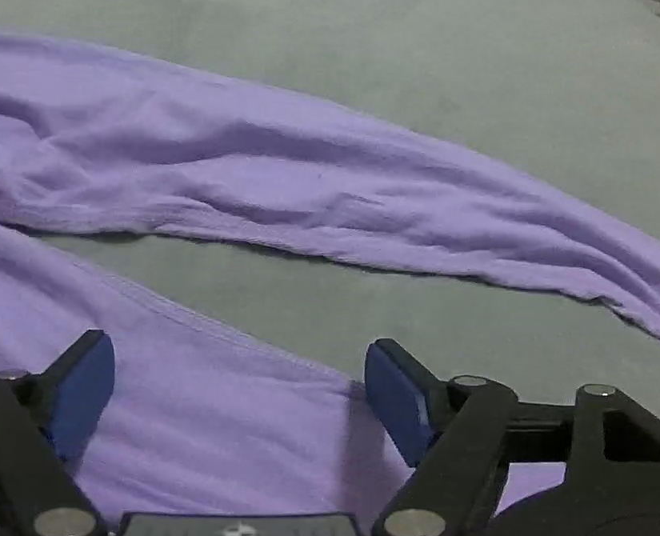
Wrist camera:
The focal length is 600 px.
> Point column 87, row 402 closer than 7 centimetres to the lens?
No
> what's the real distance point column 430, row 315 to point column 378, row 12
Approximately 33.1 centimetres
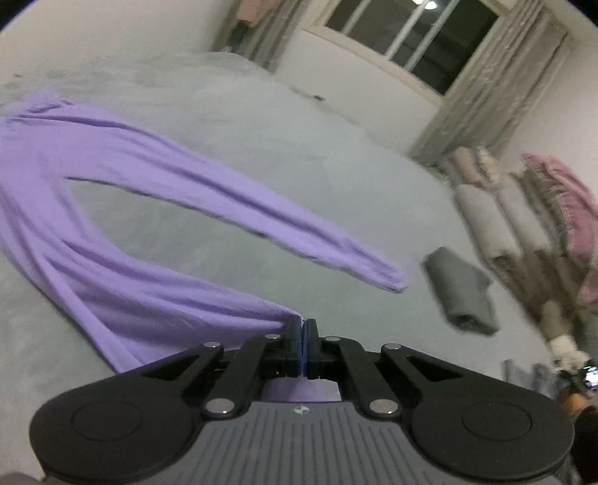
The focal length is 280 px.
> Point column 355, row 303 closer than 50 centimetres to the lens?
Yes
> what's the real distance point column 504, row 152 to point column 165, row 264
Approximately 277.1 centimetres
